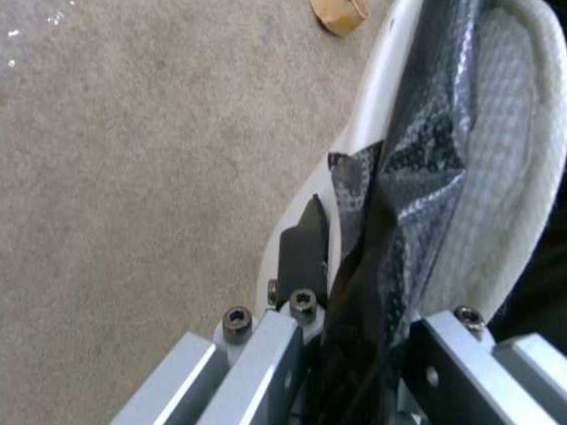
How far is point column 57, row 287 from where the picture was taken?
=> 0.355 m.
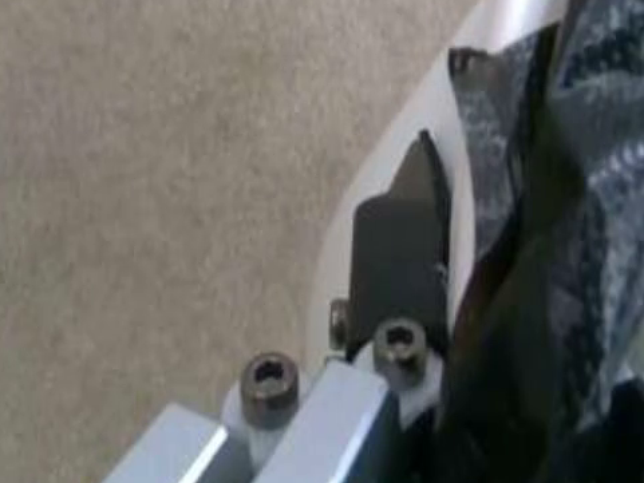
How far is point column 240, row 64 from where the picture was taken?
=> 0.466 m.
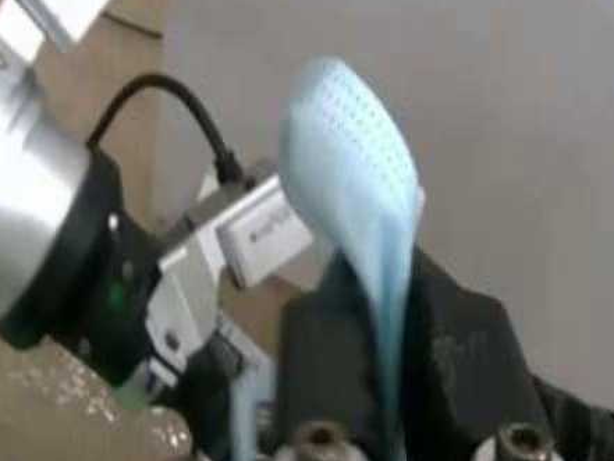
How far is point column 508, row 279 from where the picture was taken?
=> 0.736 m.
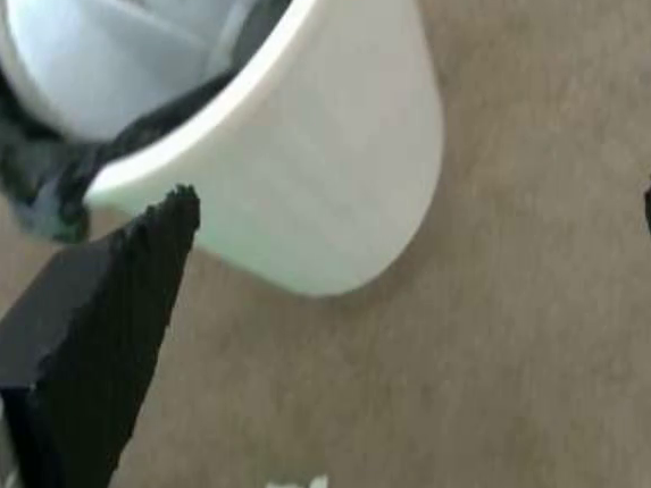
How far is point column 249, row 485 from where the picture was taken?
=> 0.523 m.
